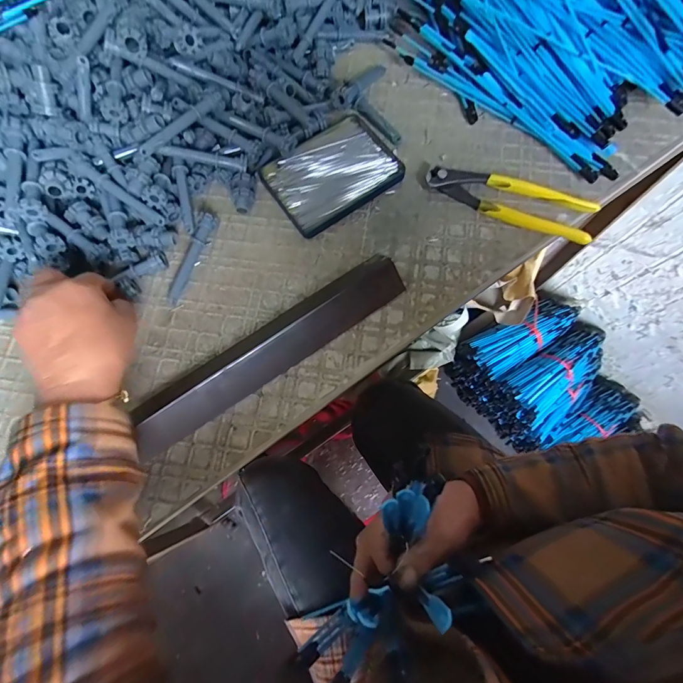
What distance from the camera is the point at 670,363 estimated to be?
2.683 ft

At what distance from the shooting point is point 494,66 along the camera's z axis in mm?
400

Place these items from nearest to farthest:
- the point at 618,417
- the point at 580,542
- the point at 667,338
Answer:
1. the point at 580,542
2. the point at 667,338
3. the point at 618,417

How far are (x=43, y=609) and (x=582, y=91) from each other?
1.914ft

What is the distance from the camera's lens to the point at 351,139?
16.12 inches

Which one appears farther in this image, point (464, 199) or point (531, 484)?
point (464, 199)

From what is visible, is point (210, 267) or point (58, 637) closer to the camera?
point (58, 637)

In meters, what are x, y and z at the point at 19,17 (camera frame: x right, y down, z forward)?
(-0.286, -0.288, 0.332)

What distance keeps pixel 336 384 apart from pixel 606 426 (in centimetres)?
90.8

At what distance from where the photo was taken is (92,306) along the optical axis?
0.28 metres

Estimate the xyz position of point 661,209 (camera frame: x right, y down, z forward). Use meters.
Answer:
(0.566, -0.234, 0.661)

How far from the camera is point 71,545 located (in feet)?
0.67

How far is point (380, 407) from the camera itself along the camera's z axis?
0.63m

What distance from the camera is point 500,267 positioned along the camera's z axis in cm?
36.0

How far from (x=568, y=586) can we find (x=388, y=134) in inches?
16.49

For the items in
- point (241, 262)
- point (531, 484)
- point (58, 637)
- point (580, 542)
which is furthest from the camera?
point (241, 262)

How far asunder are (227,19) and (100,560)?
506 mm

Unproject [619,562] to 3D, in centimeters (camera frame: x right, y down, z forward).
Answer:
(15.5, 12.3, 20.8)

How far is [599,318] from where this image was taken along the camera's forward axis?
0.93 metres

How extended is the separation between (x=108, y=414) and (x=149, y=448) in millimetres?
86

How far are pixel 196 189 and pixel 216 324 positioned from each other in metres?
0.15

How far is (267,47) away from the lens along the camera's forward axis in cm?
41.1

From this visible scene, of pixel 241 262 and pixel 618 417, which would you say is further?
pixel 618 417
